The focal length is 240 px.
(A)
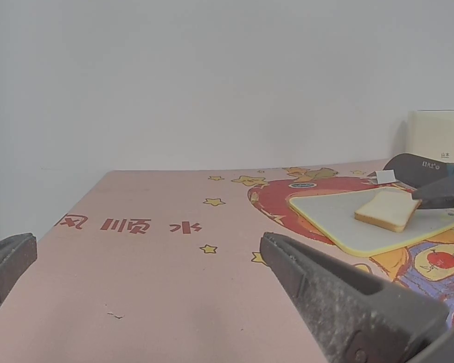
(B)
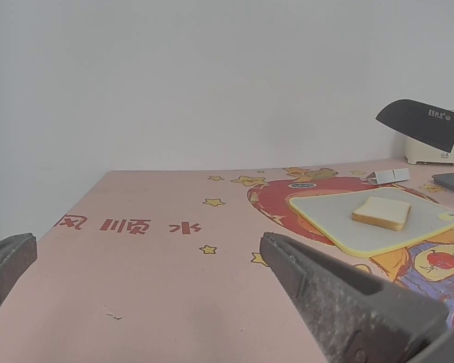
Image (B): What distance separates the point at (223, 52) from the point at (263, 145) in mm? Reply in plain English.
Somewhere around 269 mm.
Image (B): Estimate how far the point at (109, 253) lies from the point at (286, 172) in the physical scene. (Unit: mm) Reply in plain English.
It's about 506 mm.
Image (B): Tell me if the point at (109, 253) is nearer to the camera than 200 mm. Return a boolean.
false
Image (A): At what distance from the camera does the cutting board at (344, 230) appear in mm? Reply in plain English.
Depth: 342 mm.
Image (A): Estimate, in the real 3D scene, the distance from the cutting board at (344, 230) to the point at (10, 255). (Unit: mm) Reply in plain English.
366 mm or so.
